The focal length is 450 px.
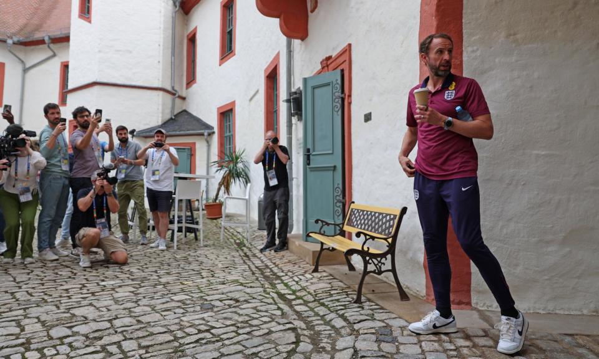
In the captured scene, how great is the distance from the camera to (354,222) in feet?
15.3

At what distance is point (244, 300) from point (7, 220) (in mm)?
3180

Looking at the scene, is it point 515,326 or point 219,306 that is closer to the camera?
point 515,326

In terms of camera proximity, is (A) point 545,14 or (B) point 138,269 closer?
(A) point 545,14

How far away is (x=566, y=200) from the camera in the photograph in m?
3.41

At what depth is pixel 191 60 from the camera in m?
16.0

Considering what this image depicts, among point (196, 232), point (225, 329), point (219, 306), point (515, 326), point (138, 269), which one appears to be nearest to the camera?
point (515, 326)

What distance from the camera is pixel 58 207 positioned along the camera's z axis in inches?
216

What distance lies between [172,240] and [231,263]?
7.39ft

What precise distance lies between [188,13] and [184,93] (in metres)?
2.87

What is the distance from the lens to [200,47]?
1506 cm

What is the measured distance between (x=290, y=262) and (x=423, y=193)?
2.93 metres

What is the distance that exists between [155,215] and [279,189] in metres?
1.93

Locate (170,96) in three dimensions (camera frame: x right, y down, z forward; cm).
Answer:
(-454, -292, 1585)

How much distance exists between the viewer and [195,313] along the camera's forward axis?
11.1 feet

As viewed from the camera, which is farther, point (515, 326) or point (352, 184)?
point (352, 184)

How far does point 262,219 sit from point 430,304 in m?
5.36

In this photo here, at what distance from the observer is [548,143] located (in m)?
3.42

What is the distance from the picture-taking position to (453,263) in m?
3.42

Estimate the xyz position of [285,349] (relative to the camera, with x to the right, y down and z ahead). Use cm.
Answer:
(-8, 101, 268)

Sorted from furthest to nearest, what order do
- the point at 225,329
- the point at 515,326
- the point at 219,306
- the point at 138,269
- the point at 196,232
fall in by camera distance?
the point at 196,232 > the point at 138,269 > the point at 219,306 > the point at 225,329 > the point at 515,326

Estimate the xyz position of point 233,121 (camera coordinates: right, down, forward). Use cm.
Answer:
(-185, -161, 1257)

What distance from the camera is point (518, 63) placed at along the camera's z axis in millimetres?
3443
